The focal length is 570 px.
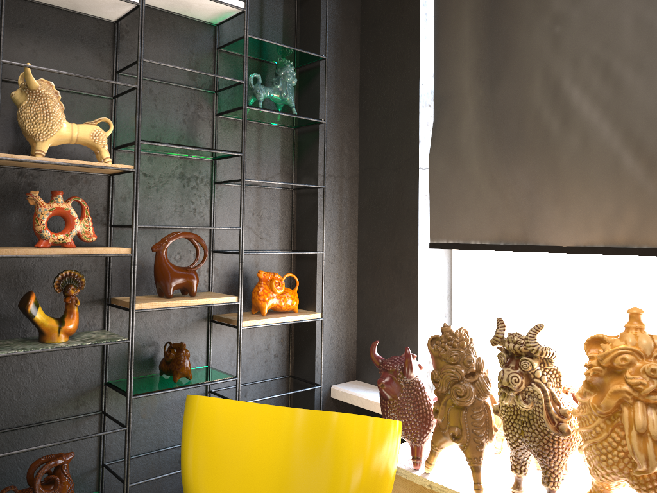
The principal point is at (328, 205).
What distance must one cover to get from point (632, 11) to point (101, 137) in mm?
2082

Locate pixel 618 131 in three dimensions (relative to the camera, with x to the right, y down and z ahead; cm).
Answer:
(109, -28, 213)

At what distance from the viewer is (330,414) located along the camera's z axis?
4.98 feet

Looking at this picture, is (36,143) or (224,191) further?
(224,191)

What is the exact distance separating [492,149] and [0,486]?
2419 millimetres

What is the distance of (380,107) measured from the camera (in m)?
3.10

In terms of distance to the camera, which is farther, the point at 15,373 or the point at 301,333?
the point at 301,333

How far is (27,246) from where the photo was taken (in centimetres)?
224

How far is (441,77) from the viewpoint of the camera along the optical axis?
2.79 meters

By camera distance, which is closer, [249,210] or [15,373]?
[15,373]

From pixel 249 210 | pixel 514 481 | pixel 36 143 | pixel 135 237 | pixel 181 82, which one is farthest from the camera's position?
pixel 249 210

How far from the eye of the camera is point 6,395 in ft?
7.14

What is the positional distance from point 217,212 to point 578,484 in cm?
188

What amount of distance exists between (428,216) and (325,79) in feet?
2.90

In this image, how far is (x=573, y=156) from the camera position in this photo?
2246mm

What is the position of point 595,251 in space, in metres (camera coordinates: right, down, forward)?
(1.03, 0.18, 2.19)

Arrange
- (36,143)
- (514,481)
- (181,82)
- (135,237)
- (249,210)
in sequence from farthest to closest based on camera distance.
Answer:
(249,210), (181,82), (135,237), (36,143), (514,481)

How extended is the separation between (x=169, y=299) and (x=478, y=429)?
1.33 m

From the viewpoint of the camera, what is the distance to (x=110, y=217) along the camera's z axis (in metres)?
2.46

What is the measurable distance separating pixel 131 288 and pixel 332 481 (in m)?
1.17

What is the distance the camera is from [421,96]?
9.52 feet

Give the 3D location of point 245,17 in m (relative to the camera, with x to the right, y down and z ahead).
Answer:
(-0.38, -0.87, 2.62)

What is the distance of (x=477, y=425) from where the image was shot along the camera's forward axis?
186 cm
